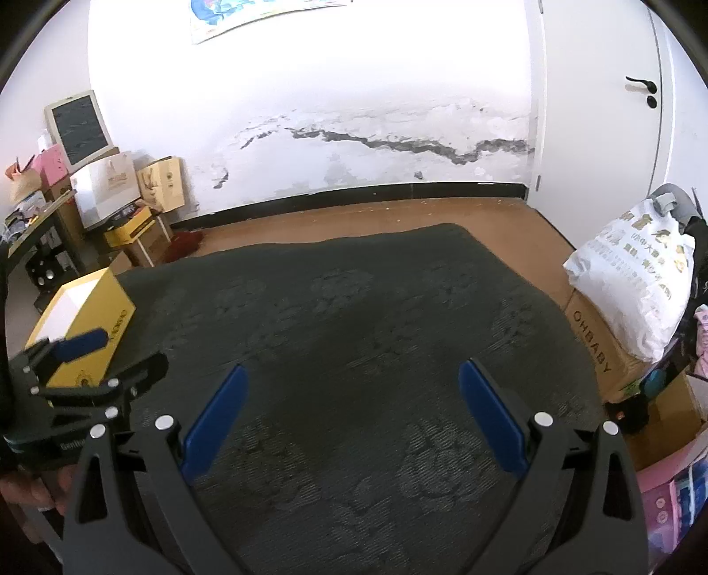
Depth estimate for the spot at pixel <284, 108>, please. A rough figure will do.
I'd say 1.2 m.
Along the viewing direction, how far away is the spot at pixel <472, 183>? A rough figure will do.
The depth is 1.5 m.
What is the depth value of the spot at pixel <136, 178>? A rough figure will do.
About 1.2 m from the camera.
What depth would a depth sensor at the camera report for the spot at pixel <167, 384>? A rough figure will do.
I'd estimate 0.3 m.
